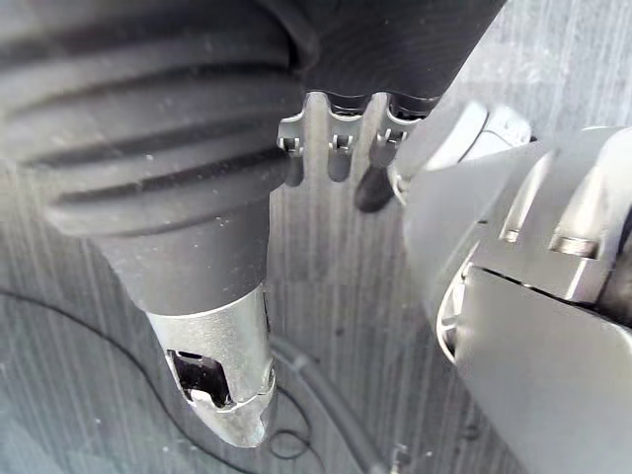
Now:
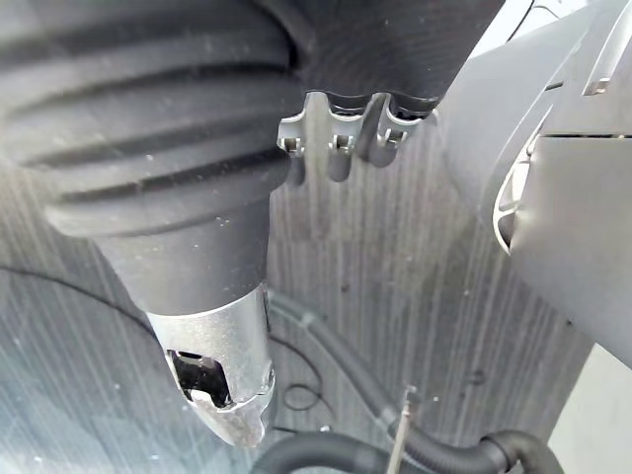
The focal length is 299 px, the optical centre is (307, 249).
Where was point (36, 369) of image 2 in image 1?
[17, 397]
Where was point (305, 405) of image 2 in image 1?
[292, 453]
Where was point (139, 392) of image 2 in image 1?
[120, 429]
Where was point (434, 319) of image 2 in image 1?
[427, 368]
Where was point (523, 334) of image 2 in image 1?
hidden
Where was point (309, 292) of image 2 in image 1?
[303, 334]
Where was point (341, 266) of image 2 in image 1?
[336, 309]
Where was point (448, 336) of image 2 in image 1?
[442, 387]
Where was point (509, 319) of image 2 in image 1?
hidden
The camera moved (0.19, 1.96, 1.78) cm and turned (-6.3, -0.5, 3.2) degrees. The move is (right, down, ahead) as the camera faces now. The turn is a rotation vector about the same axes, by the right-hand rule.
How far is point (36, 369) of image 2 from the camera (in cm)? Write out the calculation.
In image 1: (17, 397)
Lens distortion: small
Corrected for the turn = (17, 397) rotated by (6.3, 0.5, -3.2) degrees = (43, 372)
Shift in x = 43 - 36 = 7 px, too small to triangulate
Estimated depth ~ 97.5 cm
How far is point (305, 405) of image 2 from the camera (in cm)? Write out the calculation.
In image 1: (292, 453)
Lens distortion: small
Corrected for the turn = (292, 453) rotated by (6.3, 0.5, -3.2) degrees = (305, 408)
Shift in y = 408 - 405 = 3 px, too small to triangulate
Estimated depth ~ 90.1 cm
